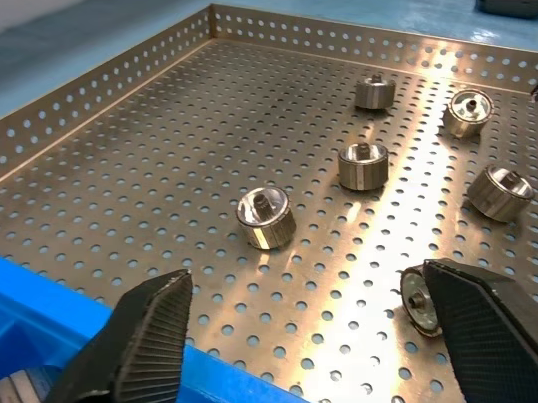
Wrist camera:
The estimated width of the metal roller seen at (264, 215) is 0.031 m.
